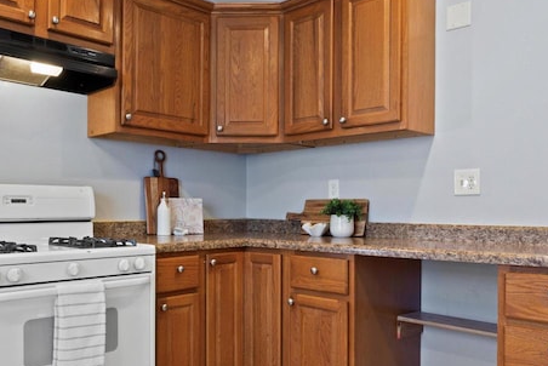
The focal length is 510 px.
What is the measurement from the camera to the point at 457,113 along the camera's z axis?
2460 millimetres

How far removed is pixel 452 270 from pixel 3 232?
2.06m

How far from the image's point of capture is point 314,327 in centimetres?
226

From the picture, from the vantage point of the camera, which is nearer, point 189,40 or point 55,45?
point 55,45

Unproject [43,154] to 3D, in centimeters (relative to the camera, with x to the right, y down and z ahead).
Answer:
(-113, -14, 243)

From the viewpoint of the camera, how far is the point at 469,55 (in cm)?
243

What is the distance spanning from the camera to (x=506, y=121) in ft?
7.60

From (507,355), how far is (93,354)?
1425 millimetres

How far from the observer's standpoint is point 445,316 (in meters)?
2.41

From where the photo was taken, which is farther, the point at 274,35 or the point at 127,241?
the point at 274,35

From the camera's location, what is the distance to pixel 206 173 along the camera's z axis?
3.16 meters

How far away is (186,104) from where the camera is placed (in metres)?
2.74

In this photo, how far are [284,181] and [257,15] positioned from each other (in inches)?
38.9

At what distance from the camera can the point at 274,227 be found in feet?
10.5

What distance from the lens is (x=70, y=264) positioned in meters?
1.81

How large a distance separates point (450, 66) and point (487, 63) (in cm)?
17

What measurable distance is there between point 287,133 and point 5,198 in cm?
146

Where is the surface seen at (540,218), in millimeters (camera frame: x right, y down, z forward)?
(1115, 153, 2207)

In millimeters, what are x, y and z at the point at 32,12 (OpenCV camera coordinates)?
(-1037, -730, 2148)

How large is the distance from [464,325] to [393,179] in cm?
80

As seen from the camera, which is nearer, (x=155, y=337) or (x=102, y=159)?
(x=155, y=337)
